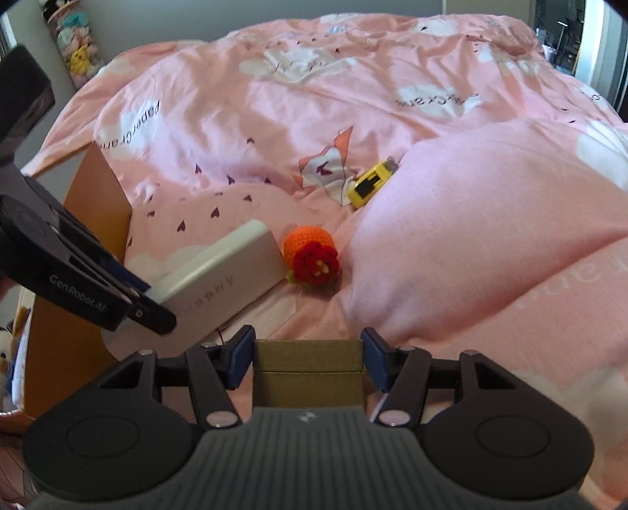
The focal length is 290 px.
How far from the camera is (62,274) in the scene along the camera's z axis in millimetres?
95

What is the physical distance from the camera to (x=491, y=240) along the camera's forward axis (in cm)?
14.1

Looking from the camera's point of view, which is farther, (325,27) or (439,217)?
(325,27)

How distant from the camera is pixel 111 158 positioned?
0.41 m

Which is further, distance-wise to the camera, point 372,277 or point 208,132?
point 208,132

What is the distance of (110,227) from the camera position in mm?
269

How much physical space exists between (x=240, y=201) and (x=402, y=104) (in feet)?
0.94

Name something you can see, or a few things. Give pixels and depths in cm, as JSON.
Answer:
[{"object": "orange-brown panel", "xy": [98, 188], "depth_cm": 25.3}, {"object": "yellow tape measure", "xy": [371, 184], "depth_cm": 25.7}, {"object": "rumpled pink duvet", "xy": [353, 86], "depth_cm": 40.9}, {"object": "red flower", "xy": [309, 251], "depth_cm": 20.5}, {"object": "small brown cardboard box", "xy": [308, 372], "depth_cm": 12.1}]

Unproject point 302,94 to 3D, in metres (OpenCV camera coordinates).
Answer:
(-0.012, -0.250, 0.384)

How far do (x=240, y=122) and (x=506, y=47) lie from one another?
32.84 inches

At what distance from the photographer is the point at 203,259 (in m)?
0.20

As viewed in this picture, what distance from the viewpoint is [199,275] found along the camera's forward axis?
192 millimetres

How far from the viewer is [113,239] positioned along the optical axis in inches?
10.67

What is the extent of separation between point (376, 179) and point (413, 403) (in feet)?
0.74

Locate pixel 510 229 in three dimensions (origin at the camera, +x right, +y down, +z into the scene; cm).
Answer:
(11.1, -1.9, 13.6)

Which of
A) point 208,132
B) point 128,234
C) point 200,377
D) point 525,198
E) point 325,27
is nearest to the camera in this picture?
point 200,377

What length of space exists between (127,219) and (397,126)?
35.5cm

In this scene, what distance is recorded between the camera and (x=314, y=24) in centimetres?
76.2
